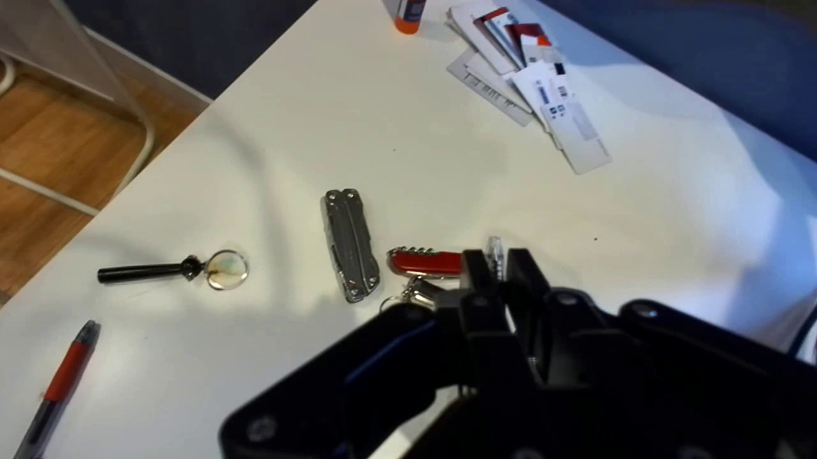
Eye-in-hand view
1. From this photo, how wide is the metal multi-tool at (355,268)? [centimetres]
Approximately 3.4 centimetres.
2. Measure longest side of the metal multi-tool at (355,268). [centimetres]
Looks like 9.6 centimetres.
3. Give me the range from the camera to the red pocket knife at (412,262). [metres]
0.394 metres from the camera.
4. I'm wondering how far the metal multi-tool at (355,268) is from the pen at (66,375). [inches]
It comes to 8.2 inches.
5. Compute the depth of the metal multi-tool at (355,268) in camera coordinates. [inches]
Maybe 14.9 inches.
